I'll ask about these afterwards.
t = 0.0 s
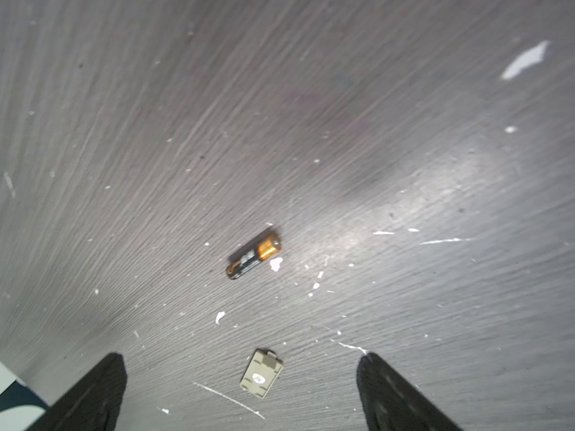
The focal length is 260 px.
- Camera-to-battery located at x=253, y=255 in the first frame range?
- 166mm
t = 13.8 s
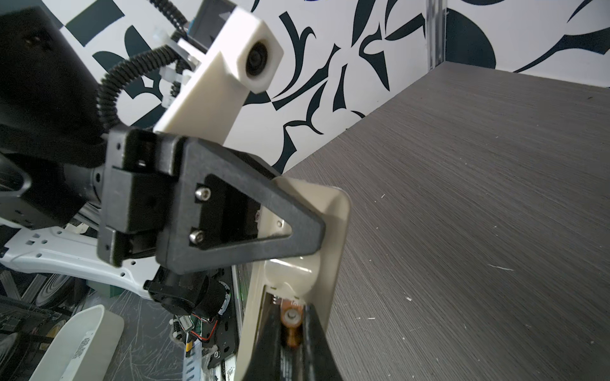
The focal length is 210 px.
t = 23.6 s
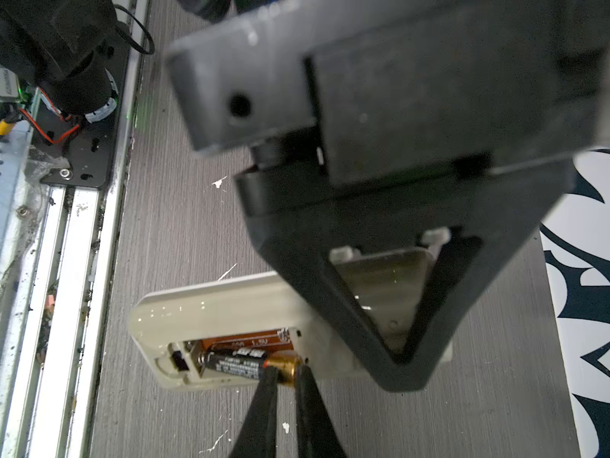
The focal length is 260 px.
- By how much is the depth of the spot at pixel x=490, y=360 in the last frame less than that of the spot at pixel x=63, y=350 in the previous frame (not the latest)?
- 79mm
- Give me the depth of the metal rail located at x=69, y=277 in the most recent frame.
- 243mm
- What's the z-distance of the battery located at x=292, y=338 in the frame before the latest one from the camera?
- 82mm
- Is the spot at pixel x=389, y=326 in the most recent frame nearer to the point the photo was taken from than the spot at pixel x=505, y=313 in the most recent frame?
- yes
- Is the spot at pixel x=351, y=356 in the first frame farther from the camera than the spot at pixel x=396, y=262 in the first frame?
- yes
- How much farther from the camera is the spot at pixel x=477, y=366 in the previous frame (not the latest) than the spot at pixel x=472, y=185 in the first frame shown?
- 98mm
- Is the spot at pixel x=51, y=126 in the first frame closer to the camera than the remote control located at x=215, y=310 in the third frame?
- no
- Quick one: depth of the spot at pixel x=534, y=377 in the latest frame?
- 451mm
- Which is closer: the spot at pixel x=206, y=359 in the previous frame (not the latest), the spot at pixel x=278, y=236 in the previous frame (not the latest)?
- the spot at pixel x=278, y=236 in the previous frame (not the latest)
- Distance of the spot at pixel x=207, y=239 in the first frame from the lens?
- 174mm
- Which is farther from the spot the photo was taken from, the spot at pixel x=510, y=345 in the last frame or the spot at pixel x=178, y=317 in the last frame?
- the spot at pixel x=510, y=345 in the last frame
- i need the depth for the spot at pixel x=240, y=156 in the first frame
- 145mm
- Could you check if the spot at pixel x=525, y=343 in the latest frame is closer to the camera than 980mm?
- yes
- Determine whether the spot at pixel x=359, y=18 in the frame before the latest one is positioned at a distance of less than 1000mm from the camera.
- yes
